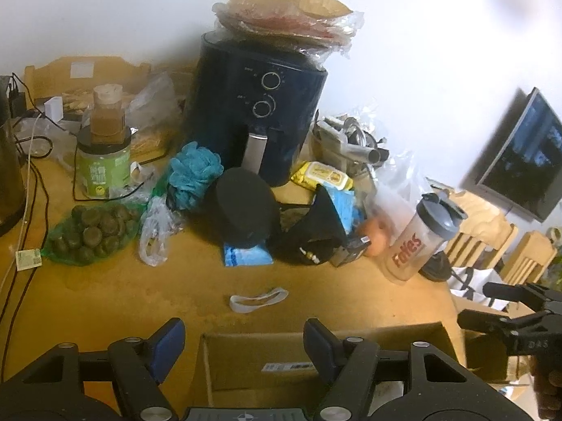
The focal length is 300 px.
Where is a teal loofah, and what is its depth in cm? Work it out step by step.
Location: (195, 171)
Opposite edges: (167, 205), (209, 149)
Size in the image = √((209 − 167)² + (205 − 149)²) = 70 px
Physical size ≈ 11.6 cm
Distance = focal length × physical size ÷ size in the image = 300 × 11.6 ÷ 70 = 49.7 cm
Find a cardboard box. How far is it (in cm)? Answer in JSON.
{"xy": [247, 367], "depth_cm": 25.2}
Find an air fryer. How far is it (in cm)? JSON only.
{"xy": [256, 118], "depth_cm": 46.9}
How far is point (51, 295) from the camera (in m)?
0.35
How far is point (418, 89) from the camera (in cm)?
76.6
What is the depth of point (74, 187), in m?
0.49
